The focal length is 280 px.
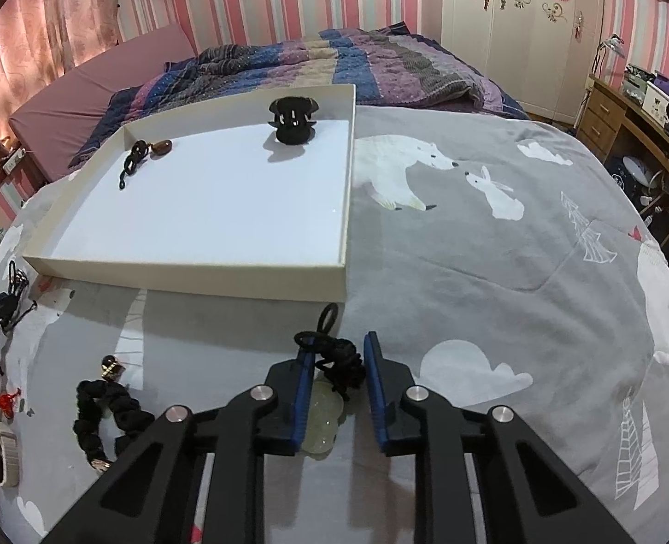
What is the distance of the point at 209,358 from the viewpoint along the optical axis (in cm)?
13.6

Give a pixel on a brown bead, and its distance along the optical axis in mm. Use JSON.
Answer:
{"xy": [163, 147], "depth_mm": 260}

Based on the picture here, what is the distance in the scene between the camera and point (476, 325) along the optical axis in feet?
0.45

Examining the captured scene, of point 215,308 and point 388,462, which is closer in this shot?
point 388,462

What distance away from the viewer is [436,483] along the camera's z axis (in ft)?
0.15

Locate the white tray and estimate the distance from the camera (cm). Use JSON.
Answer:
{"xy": [190, 274], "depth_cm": 13.7}

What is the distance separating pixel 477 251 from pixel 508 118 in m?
0.98

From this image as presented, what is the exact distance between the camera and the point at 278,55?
1.17m

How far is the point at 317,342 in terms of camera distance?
110 millimetres

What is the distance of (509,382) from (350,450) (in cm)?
8.5

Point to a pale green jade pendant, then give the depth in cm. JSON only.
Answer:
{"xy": [321, 417], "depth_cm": 11.3}

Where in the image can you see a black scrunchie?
(102, 405)

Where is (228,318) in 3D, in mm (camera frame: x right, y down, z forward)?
(-59, 26, 149)

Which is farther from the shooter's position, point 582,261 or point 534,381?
point 582,261

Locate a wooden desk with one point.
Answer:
(623, 115)

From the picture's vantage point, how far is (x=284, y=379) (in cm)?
8.9

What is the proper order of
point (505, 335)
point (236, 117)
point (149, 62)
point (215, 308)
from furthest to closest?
1. point (149, 62)
2. point (236, 117)
3. point (215, 308)
4. point (505, 335)

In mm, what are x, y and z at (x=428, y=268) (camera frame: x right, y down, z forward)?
(55, -2, 159)

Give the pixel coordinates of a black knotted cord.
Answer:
(342, 364)

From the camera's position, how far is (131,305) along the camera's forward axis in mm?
156

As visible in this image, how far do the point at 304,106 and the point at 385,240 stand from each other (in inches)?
5.97

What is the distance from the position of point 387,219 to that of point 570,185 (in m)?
0.20

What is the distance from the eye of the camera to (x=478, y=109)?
2.613 ft
